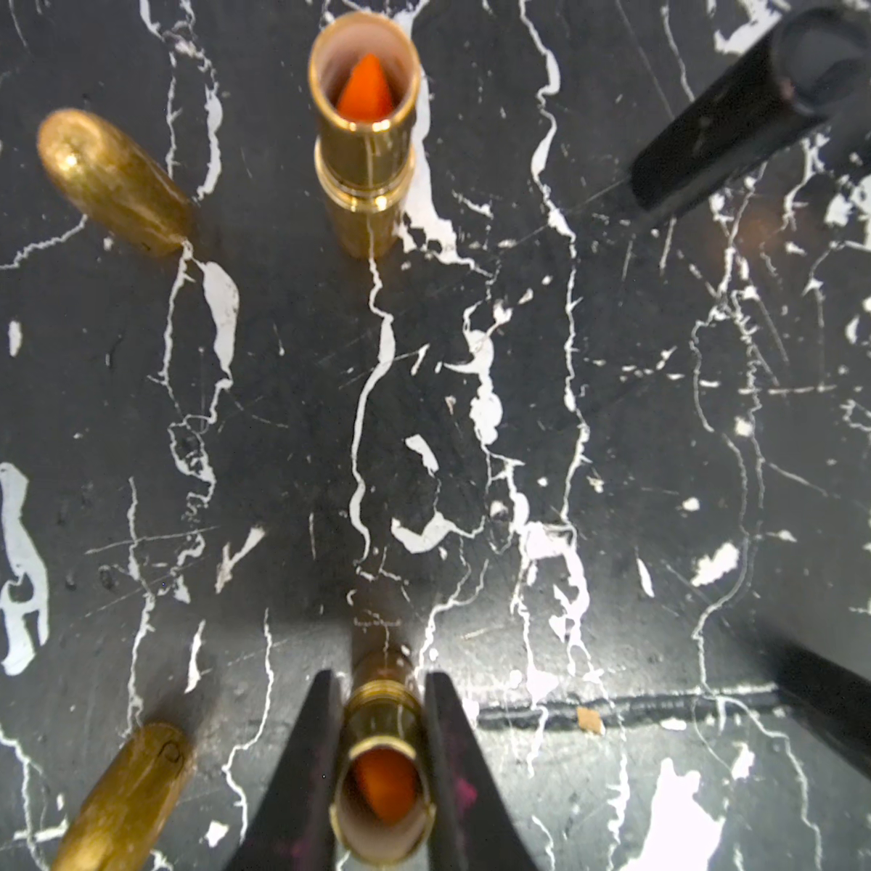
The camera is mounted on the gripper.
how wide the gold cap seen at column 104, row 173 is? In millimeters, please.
about 17 mm
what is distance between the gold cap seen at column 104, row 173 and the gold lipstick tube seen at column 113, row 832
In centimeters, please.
about 12.6 cm
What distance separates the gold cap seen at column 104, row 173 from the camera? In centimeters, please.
about 9.5 cm
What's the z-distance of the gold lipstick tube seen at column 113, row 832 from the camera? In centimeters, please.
about 10.2 cm
